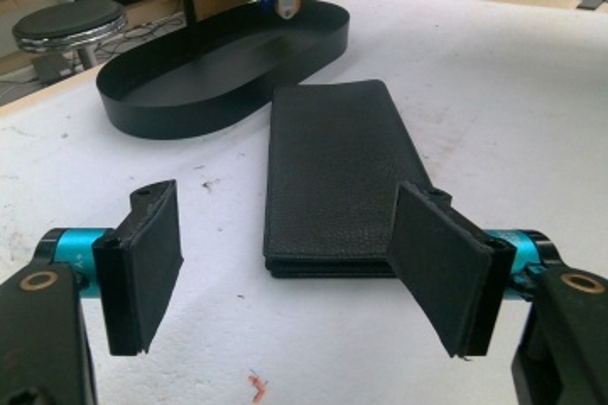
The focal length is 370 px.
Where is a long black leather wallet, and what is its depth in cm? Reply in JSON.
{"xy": [342, 147], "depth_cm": 24.2}
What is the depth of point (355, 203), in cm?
20.4
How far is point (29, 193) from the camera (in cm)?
26.4
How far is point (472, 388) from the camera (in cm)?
14.6
